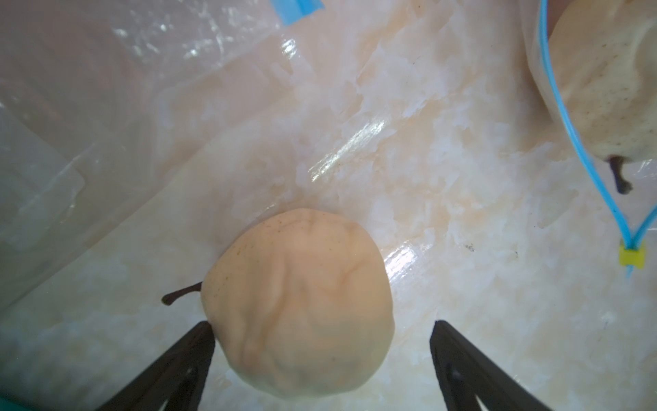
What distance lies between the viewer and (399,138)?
14.2cm

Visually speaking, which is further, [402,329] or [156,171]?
[402,329]

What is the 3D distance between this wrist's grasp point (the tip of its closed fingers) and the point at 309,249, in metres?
0.03

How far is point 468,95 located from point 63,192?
0.786ft

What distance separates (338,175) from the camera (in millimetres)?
140

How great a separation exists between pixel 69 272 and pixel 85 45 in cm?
11.4

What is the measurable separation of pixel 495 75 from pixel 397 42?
6.7cm

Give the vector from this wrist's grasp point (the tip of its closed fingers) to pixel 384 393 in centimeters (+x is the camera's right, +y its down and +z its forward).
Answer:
(4.2, 7.4, 6.4)

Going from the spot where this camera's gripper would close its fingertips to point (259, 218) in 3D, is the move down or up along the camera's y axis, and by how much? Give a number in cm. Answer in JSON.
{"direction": "up", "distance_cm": 4.1}

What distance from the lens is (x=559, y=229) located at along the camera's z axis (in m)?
0.16

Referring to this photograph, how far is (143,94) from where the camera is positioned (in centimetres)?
12.3

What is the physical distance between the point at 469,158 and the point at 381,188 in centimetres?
6.2

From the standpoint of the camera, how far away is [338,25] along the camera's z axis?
0.13 metres

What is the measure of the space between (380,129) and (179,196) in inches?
4.83

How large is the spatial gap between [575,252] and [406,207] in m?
0.13

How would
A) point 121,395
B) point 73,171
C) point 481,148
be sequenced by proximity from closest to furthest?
point 121,395 → point 73,171 → point 481,148

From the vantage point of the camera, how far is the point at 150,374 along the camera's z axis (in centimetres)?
6.7

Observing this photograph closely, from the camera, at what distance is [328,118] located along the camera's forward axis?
13.6cm

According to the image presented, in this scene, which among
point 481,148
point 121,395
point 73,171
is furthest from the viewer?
point 481,148

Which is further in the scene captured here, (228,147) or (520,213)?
(520,213)

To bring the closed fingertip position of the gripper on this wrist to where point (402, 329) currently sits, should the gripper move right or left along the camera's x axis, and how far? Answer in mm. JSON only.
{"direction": "right", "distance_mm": 53}

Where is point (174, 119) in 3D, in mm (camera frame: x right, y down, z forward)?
(-82, -42, 126)

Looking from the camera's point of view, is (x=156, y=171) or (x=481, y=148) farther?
(x=481, y=148)

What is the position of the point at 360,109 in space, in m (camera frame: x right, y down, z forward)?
(0.022, -0.051, 0.137)

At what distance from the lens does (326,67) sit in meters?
0.13

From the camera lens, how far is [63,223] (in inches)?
4.89

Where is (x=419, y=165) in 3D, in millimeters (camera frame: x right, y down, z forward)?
(60, -21, 145)
